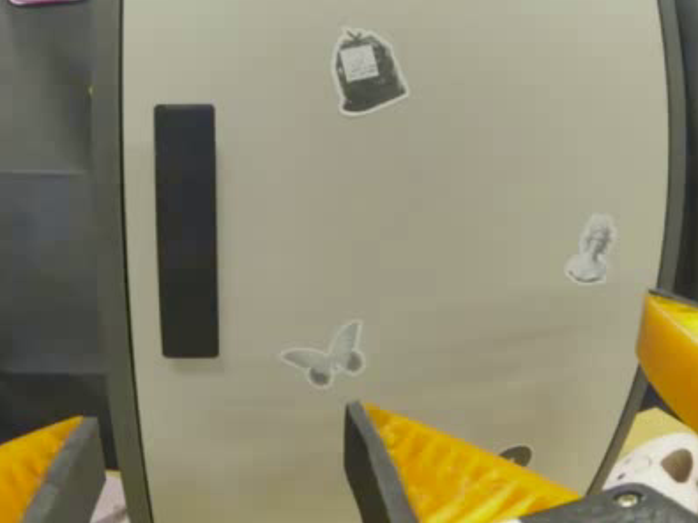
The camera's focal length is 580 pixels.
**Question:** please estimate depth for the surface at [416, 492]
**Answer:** Roughly 4.5 inches.

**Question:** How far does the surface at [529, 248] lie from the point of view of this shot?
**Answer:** Roughly 13.8 inches.

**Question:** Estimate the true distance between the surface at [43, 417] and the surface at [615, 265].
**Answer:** Roughly 36.5 inches.

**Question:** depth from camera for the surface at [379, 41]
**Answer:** Roughly 11.4 inches.

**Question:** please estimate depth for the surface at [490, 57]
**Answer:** Roughly 12.2 inches.

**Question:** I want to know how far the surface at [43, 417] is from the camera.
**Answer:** Roughly 34.7 inches.

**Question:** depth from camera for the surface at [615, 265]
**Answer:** Roughly 14.7 inches.

